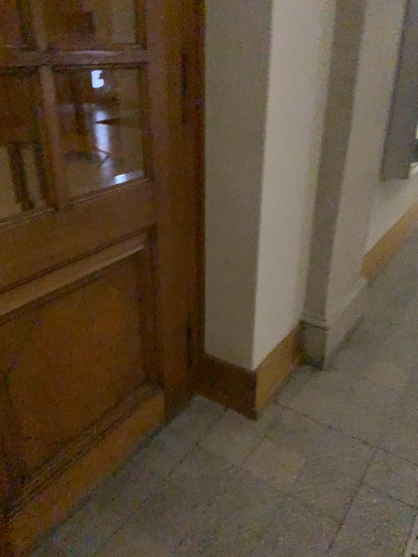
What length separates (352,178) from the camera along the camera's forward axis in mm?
2135

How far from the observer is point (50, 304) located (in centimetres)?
128

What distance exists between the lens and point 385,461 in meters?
1.78

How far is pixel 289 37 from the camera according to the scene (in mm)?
1561

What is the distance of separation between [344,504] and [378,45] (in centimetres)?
174

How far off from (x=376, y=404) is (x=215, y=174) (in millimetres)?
1252

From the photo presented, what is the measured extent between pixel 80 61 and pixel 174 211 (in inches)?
23.8

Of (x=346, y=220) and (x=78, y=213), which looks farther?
(x=346, y=220)

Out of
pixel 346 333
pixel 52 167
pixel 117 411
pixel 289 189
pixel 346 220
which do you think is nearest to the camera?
pixel 52 167

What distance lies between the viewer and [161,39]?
139 centimetres

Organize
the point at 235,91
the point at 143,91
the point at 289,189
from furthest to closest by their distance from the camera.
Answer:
the point at 289,189 → the point at 235,91 → the point at 143,91

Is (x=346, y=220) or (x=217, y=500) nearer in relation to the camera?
(x=217, y=500)

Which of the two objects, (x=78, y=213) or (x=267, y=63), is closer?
(x=78, y=213)

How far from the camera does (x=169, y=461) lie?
5.88 feet

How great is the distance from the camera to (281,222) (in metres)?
1.90

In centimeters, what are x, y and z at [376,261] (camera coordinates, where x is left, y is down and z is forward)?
(-122, -8, 334)

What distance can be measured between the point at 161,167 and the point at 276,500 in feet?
3.99

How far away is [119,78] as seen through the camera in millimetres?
1784

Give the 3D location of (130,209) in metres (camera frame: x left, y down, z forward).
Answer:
(0.24, -0.20, 1.45)

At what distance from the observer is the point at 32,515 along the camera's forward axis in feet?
4.65

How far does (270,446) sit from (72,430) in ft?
2.62

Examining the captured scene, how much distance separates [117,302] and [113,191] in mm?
370

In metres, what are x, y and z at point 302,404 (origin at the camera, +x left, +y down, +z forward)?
(-0.42, 0.59, 2.07)
